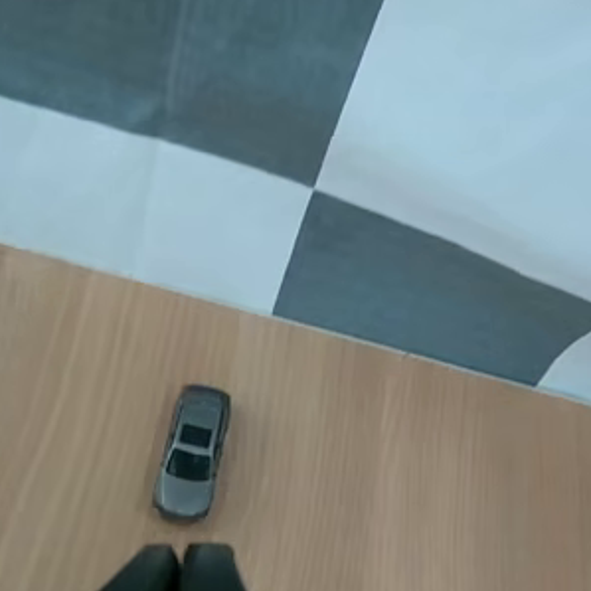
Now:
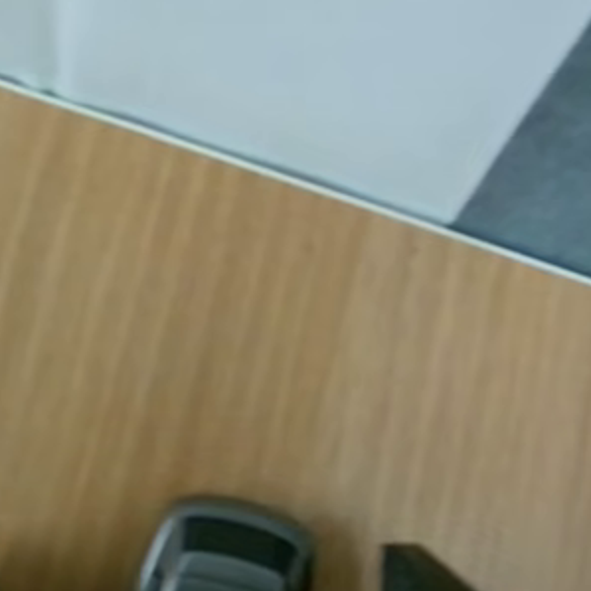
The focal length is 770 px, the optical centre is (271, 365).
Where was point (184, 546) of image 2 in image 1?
[187, 398]
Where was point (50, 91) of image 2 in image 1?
[131, 274]
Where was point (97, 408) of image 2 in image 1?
[152, 375]
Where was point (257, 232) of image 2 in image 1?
[202, 321]
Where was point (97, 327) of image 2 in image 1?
[150, 350]
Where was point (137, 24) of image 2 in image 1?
[162, 256]
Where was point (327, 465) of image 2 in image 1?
[232, 393]
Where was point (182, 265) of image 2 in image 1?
[177, 332]
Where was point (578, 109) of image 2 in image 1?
[297, 272]
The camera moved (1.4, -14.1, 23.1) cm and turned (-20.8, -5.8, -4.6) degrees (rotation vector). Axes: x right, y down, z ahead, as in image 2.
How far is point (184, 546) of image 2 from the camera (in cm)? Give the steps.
Match in image 1: (187, 398)
Lens distortion: small
Corrected for the turn = (187, 398) rotated by (20.8, 5.8, 4.6) degrees = (273, 106)
Disparity in y = 106 - 546 = -440 px
Pixels from centre = 106 - 365 = -259 px
Depth = (focal length · move down - pixels from centre · move ahead) / disparity = (770 · (-14.1) - (-259) · 23.1) / (-440) = (-10857 - (-5982.9)) / (-440) = -4874.1 / (-440) = 11.1 cm
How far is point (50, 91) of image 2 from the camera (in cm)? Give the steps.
Match in image 1: (131, 274)
Lens distortion: small
Corrected for the turn = (131, 274) rotated by (20.8, 5.8, 4.6) degrees = (220, -42)
Disparity in x = 220 - 50 = 170 px
Pixels from centre = 220 - 271 = -51 px
Depth = (focal length · move right - pixels from centre · move ahead) / disparity = (770 · 1.4 - (-51) · 23.1) / 170 = (1078 - (-1178.1)) / 170 = 2256.1 / 170 = 13.3 cm
